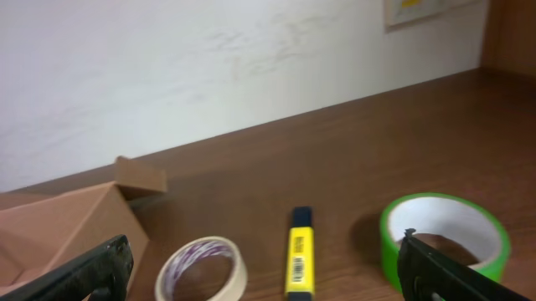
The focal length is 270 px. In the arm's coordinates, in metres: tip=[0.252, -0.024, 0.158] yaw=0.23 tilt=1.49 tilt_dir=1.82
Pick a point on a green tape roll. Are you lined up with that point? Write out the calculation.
Green tape roll: at (438, 213)
Spot straight below the gripper: below the picture
Error right in the picture ~ 0.136 m
Error up in the picture ~ 0.129 m
Picture right, in the arm's axes = (cos(yaw), sin(yaw)) = (cos(0.23), sin(0.23)) = (0.974, 0.228)
Picture up, in the arm's axes = (-sin(yaw), cos(yaw)) = (-0.228, 0.974)
Move = error right * picture right + error up * picture up = 0.136 * (0.974, 0.228) + 0.129 * (-0.228, 0.974) = (0.103, 0.157) m
New position = tip + move = (0.252, -0.024) + (0.103, 0.157) = (0.355, 0.133) m
Distance to move = sqrt(0.103**2 + 0.157**2) = 0.188 m
Lined up (within 0.02 m)? 0.188 >= 0.02, so no
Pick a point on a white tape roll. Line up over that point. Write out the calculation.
White tape roll: at (211, 246)
Spot straight below the gripper: below the picture
Error right in the picture ~ -0.103 m
Error up in the picture ~ 0.152 m
Picture right, in the arm's axes = (cos(yaw), sin(yaw)) = (cos(0.23), sin(0.23)) = (0.974, 0.228)
Picture up, in the arm's axes = (-sin(yaw), cos(yaw)) = (-0.228, 0.974)
Move = error right * picture right + error up * picture up = -0.103 * (0.974, 0.228) + 0.152 * (-0.228, 0.974) = (-0.135, 0.125) m
New position = tip + move = (0.252, -0.024) + (-0.135, 0.125) = (0.117, 0.101) m
Distance to move = sqrt((-0.135)**2 + 0.125**2) = 0.184 m
Lined up before moving (within 0.02 m)? 0.184 >= 0.02, so no
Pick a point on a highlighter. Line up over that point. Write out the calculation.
Highlighter: at (300, 262)
Spot straight below the gripper: below the picture
Error right in the picture ~ -0.002 m
Error up in the picture ~ 0.113 m
Picture right, in the arm's axes = (cos(yaw), sin(yaw)) = (cos(0.23), sin(0.23)) = (0.974, 0.228)
Picture up, in the arm's axes = (-sin(yaw), cos(yaw)) = (-0.228, 0.974)
Move = error right * picture right + error up * picture up = -0.002 * (0.974, 0.228) + 0.113 * (-0.228, 0.974) = (-0.028, 0.110) m
New position = tip + move = (0.252, -0.024) + (-0.028, 0.110) = (0.224, 0.086) m
Distance to move = sqrt((-0.028)**2 + 0.110**2) = 0.114 m
Lined up before moving (within 0.02 m)? 0.114 >= 0.02, so no
